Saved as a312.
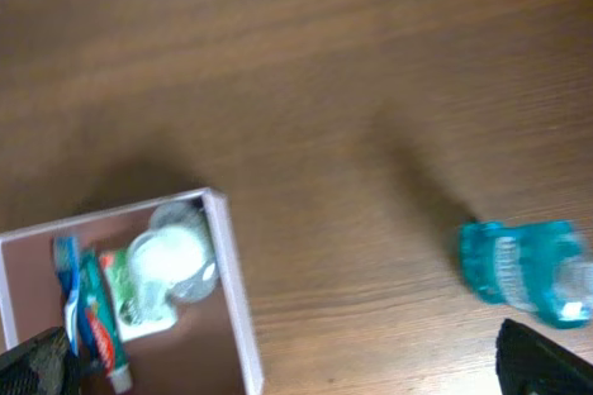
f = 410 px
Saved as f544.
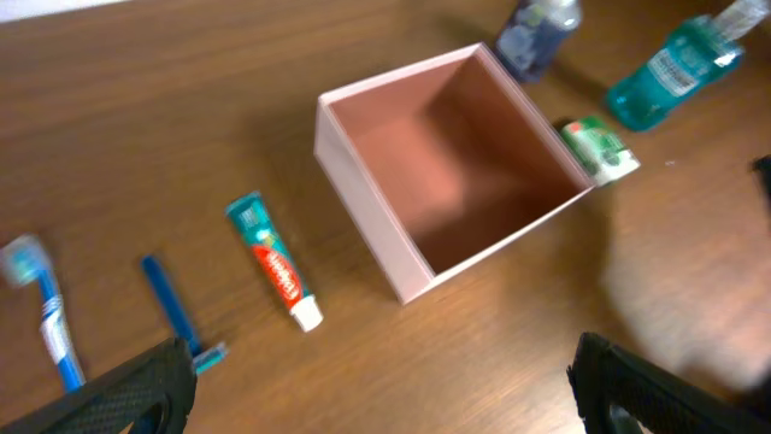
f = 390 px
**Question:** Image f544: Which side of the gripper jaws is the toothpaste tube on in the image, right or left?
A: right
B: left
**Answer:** B

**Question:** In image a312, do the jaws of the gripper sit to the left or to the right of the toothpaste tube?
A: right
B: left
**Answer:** A

